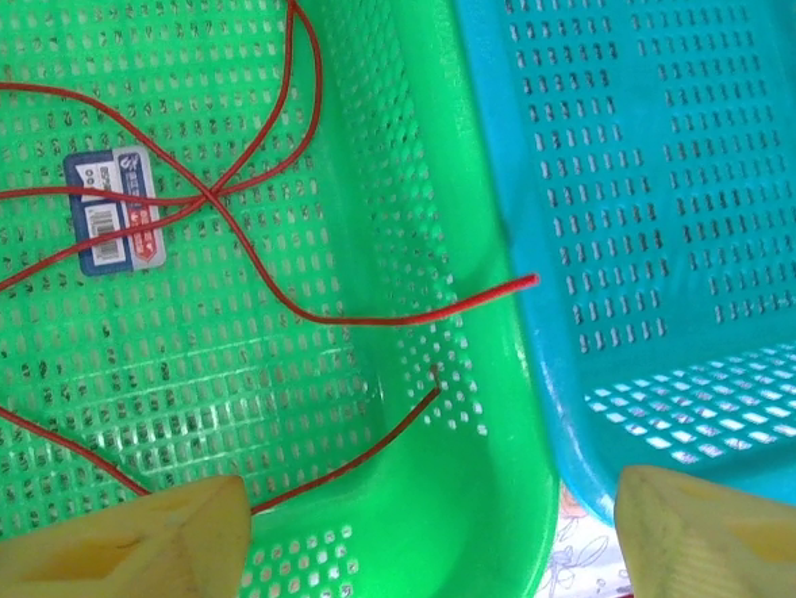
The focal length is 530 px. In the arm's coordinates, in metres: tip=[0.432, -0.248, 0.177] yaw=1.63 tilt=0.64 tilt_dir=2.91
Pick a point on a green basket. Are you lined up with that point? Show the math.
Green basket: pixel (172, 367)
Spot straight below the gripper: (362, 429)
Offset right in the image ≈ -0.082 m
Offset up in the image ≈ 0.030 m
Image right, in the arm's axes = (cos(yaw), sin(yaw)) = (cos(1.63), sin(1.63)) = (-0.059, 0.998)
Image up, in the arm's axes = (-sin(yaw), cos(yaw)) = (-0.998, -0.059)
Move = offset right · image right + offset up · image up = -0.082 · (-0.059, 0.998) + 0.030 · (-0.998, -0.059) = (-0.025, -0.084) m
Goal = tip + move = (0.432, -0.248) + (-0.025, -0.084) = (0.407, -0.332) m
Length of the move = √((-0.025)² + (-0.084)²) = 0.088 m
Lined up (within 0.02 m)? 0.088 ≥ 0.02, so no
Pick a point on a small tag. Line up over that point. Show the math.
Small tag: pixel (118, 171)
Spot straight below the gripper: (362, 429)
Offset right in the image ≈ -0.107 m
Offset up in the image ≈ 0.115 m
Image right, in the arm's axes = (cos(yaw), sin(yaw)) = (cos(1.63), sin(1.63)) = (-0.059, 0.998)
Image up, in the arm's axes = (-sin(yaw), cos(yaw)) = (-0.998, -0.059)
Move = offset right · image right + offset up · image up = -0.107 · (-0.059, 0.998) + 0.115 · (-0.998, -0.059) = (-0.108, -0.114) m
Goal = tip + move = (0.432, -0.248) + (-0.108, -0.114) = (0.324, -0.362) m
Length of the move = √((-0.108)² + (-0.114)²) = 0.157 m
Lined up before the move (within 0.02 m)? 0.157 ≥ 0.02, so no
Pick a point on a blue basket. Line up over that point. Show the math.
Blue basket: pixel (665, 114)
Spot straight below the gripper: (362, 429)
Offset right in the image ≈ 0.165 m
Offset up in the image ≈ 0.165 m
Image right, in the arm's axes = (cos(yaw), sin(yaw)) = (cos(1.63), sin(1.63)) = (-0.059, 0.998)
Image up, in the arm's axes = (-sin(yaw), cos(yaw)) = (-0.998, -0.059)
Move = offset right · image right + offset up · image up = 0.165 · (-0.059, 0.998) + 0.165 · (-0.998, -0.059) = (-0.174, 0.155) m
Goal = tip + move = (0.432, -0.248) + (-0.174, 0.155) = (0.258, -0.093) m
Length of the move = √((-0.174)² + 0.155²) = 0.233 m
Lined up before the move (within 0.02 m)? 0.233 ≥ 0.02, so no
